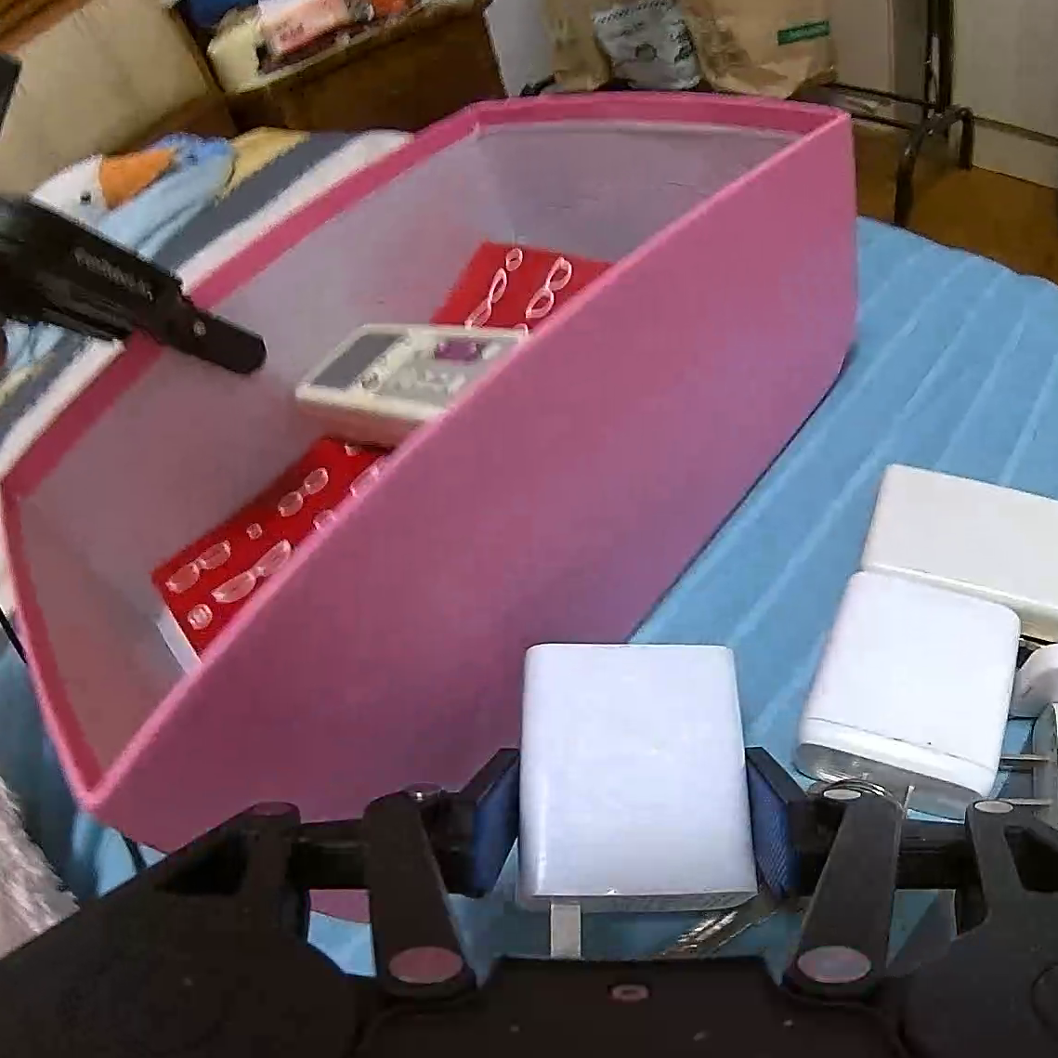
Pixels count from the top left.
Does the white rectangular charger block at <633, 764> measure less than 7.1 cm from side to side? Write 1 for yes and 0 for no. 1
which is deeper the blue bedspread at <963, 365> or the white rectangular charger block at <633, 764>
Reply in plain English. When the blue bedspread at <963, 365> and the white rectangular charger block at <633, 764> are compared by camera distance, the farther is the blue bedspread.
